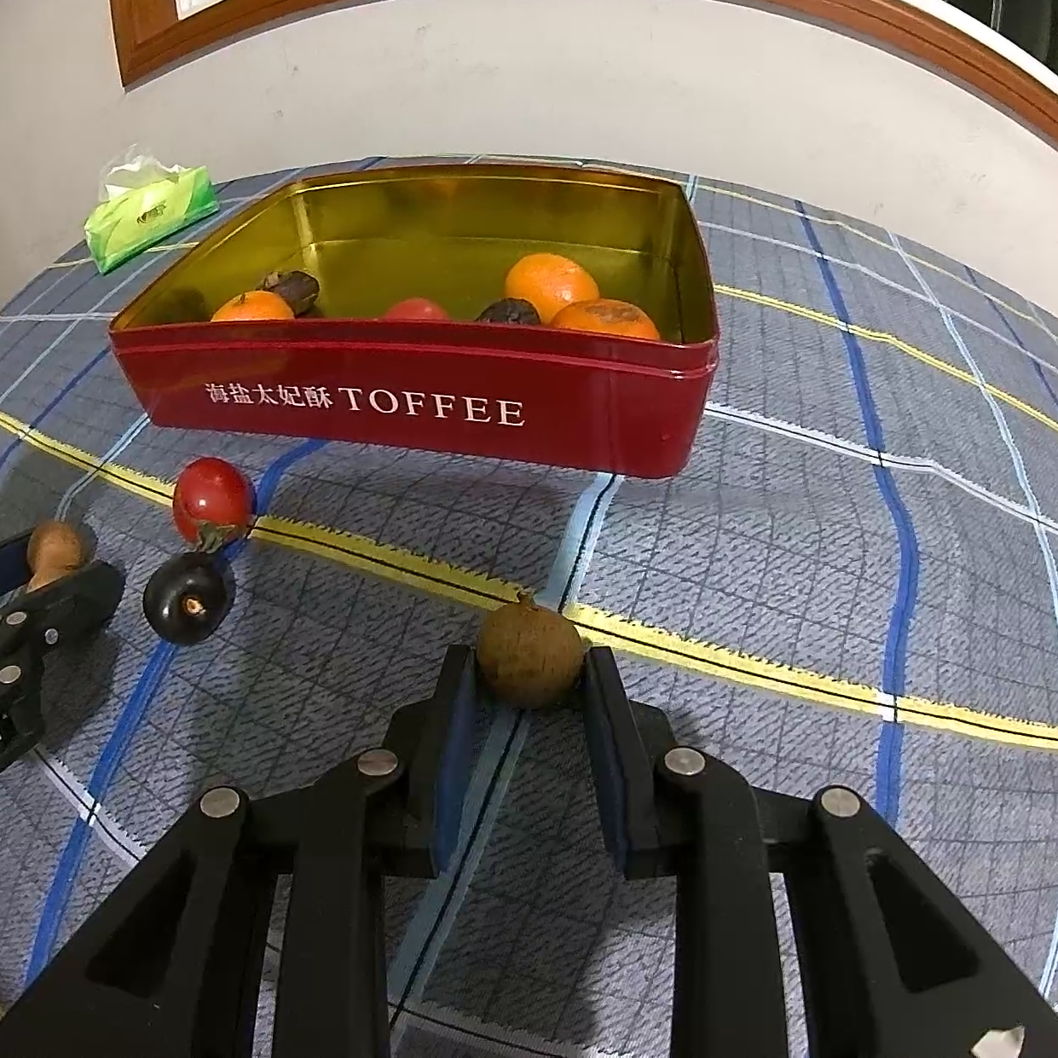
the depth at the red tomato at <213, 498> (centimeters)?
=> 13.8 cm.
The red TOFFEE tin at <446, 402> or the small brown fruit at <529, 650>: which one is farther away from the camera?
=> The red TOFFEE tin.
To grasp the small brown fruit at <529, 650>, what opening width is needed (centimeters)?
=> 2.6 cm.
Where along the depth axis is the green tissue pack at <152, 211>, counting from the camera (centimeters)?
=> 32.4 cm.
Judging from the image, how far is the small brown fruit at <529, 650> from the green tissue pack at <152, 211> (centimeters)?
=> 51.7 cm.
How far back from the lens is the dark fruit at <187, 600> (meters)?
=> 0.120 m.
